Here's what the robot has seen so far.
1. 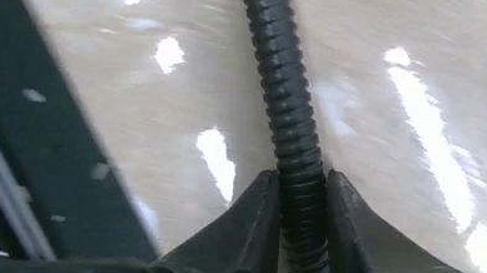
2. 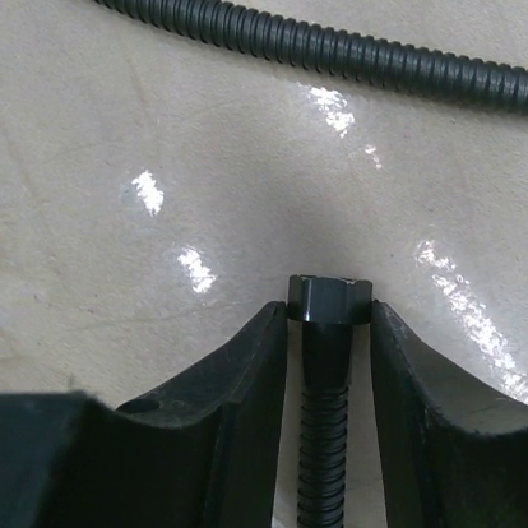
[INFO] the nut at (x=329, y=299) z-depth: 5.5 in.
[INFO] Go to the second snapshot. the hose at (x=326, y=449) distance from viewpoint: 5.6 in.
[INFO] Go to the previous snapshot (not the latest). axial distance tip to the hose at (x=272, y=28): 1.0 in.
